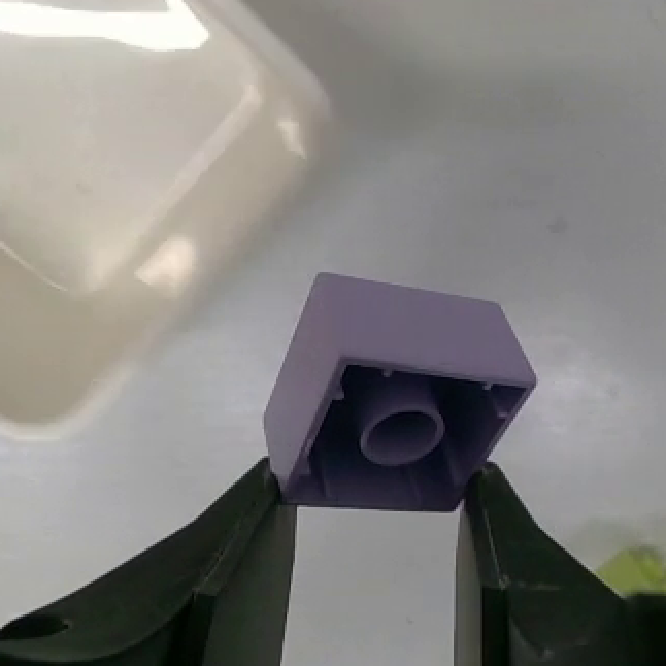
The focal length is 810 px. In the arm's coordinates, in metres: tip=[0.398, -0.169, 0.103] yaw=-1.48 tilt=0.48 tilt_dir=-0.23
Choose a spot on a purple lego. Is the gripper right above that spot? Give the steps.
Purple lego: at (401, 386)
Spot straight below the gripper: (356, 479)
Gap right in the image ≈ 0.005 m
Gap up in the image ≈ 0.025 m
Image right, in the arm's axes = (cos(yaw), sin(yaw)) = (cos(-1.48), sin(-1.48)) = (0.091, -0.996)
Image up, in the arm's axes = (-sin(yaw), cos(yaw)) = (0.996, 0.091)
Move = gap right * image right + gap up * image up = 0.005 * (0.091, -0.996) + 0.025 * (0.996, 0.091) = (0.025, -0.003) m
Goal = tip + move = (0.398, -0.169) + (0.025, -0.003) = (0.423, -0.172) m
Distance to move = sqrt(0.025^2 + (-0.003)^2) = 0.025 m
Lined up (within 0.02 m)? 0.025 >= 0.02, so no
